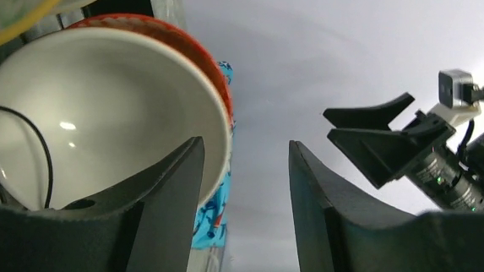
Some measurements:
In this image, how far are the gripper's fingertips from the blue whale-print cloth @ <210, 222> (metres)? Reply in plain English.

Distance from the fingertips to the blue whale-print cloth @ <210, 222>: 0.394 metres.

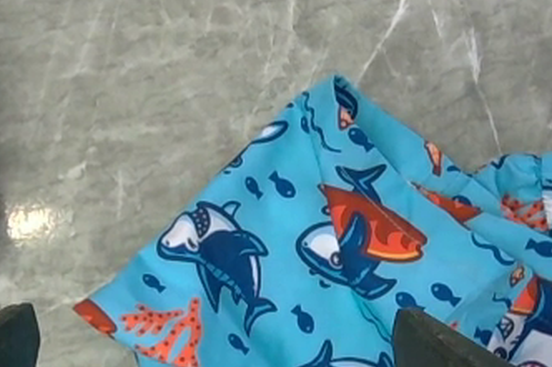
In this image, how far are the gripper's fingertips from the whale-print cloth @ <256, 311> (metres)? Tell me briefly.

Distance from the fingertips to the whale-print cloth @ <256, 311>: 0.216 metres.

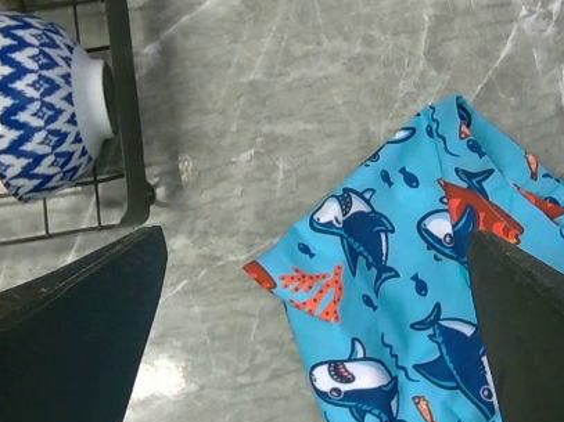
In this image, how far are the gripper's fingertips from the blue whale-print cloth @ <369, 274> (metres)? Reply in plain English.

Distance from the fingertips to the blue whale-print cloth @ <369, 274>: 0.233 metres.

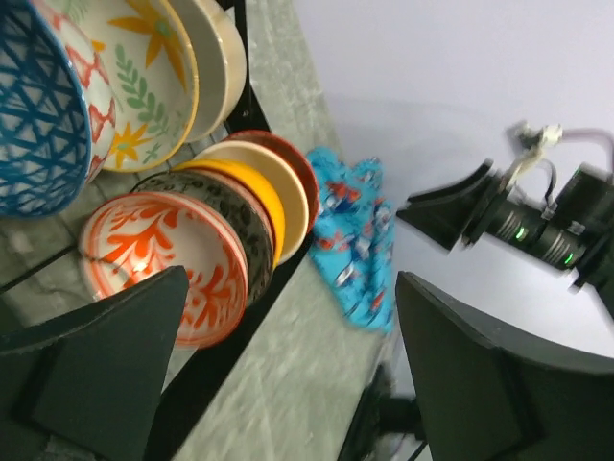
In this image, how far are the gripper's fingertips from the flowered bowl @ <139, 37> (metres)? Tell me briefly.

Distance from the fingertips to the flowered bowl @ <139, 37>: 0.219 metres.

